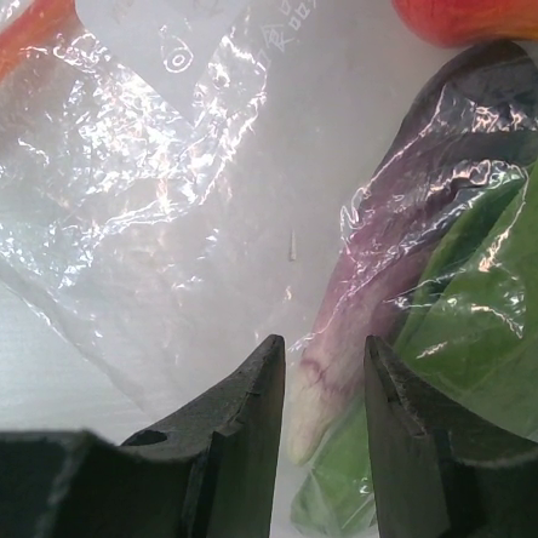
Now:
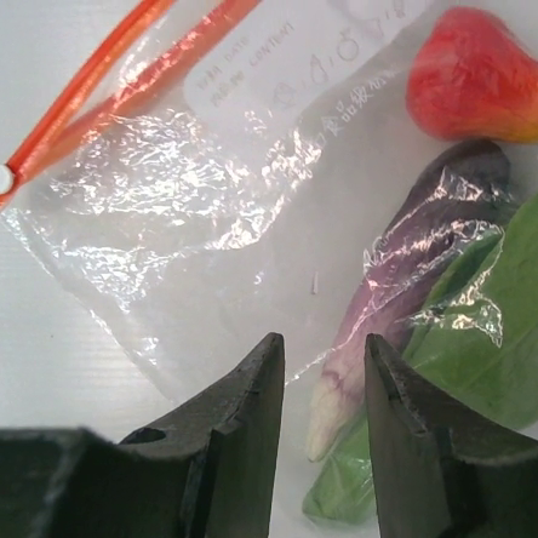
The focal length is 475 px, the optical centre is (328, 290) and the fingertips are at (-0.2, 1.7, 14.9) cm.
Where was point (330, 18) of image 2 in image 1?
out of view
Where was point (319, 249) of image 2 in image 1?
[290, 205]
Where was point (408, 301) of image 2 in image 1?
[402, 272]
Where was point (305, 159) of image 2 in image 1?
[249, 88]
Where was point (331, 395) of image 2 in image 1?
[312, 389]
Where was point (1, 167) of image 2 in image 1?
out of view
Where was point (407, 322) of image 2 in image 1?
[400, 302]
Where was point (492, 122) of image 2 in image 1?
[512, 14]
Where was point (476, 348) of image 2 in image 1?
[490, 337]
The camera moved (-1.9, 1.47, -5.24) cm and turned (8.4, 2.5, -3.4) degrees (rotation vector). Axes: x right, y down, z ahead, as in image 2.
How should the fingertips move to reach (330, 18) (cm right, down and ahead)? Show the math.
Match in image 1: out of view, so can't triangulate
Depth ≈ 19.9 cm
Right of the camera = (x - centre x) · depth / focal length = (330 - 328) · 19.9 / 475 = 0.1 cm
Down from the camera = (y - centre y) · depth / focal length = (18 - 290) · 19.9 / 475 = -11.4 cm
Offset = (right, down, depth) - fingertips = (0.1, -11.4, 19.9) - (-0.2, 1.7, 14.9) = (0.3, -13.1, 5.0) cm
Between the fingers? no
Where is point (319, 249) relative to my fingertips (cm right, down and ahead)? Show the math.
Match in image 1: (290, 205)
Lens distortion: small
Without the rotation = (290, 205) rotated by (-8.4, -2.5, 3.4) degrees = (273, 273)
Disparity in x = 273 - 319 = -46 px
Pixels from centre = 273 - 328 = -55 px
Depth = (focal length · move right - pixels from centre · move ahead) / disparity = (475 · (-1.9) - (-55) · (-5.24)) / (-46) = (-902.5 - 288.2) / (-46) = -1190.7 / (-46) = 25.9 cm
Right of the camera = (x - centre x) · depth / focal length = (319 - 328) · 25.9 / 475 = -0.5 cm
Down from the camera = (y - centre y) · depth / focal length = (249 - 290) · 25.9 / 475 = -2.2 cm
Offset = (right, down, depth) - fingertips = (-0.5, -2.2, 25.9) - (-0.2, 1.7, 14.9) = (-0.3, -3.9, 11.0) cm
Between the fingers? no
